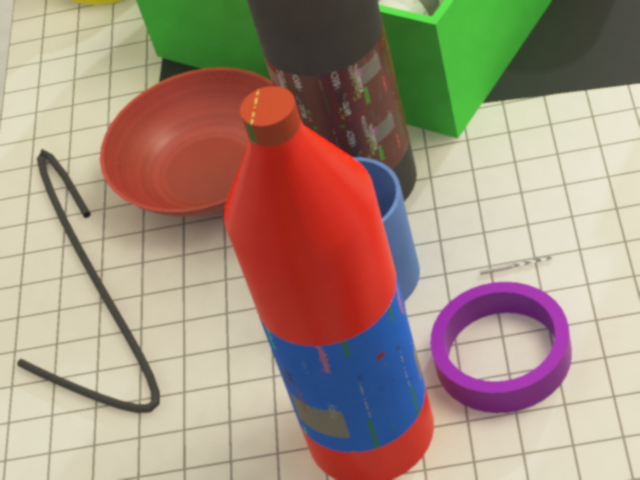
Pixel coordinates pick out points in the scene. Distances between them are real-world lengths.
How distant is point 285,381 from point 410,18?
31.5 centimetres

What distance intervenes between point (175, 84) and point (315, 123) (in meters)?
0.210

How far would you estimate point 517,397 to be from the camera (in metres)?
1.037

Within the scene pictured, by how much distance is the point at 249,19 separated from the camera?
1255mm

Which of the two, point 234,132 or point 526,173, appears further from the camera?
point 234,132

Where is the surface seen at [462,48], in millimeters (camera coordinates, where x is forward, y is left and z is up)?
(1189, -109, 146)

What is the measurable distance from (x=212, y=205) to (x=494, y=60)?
259 millimetres

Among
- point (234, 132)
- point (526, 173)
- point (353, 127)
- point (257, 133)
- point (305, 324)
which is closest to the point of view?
point (257, 133)

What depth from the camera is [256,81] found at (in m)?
1.264

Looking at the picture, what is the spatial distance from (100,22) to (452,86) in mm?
384

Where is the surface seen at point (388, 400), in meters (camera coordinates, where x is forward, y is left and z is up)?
(0.976, -0.043, -0.101)

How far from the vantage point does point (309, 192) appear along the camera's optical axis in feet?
2.793

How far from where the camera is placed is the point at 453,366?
1.054 m

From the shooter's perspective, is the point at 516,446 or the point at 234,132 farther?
the point at 234,132

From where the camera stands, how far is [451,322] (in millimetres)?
1085

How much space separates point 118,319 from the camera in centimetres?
116.7

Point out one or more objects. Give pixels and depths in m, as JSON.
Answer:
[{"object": "bottle", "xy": [327, 295], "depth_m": 0.887}]

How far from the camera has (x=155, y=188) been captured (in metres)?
1.251
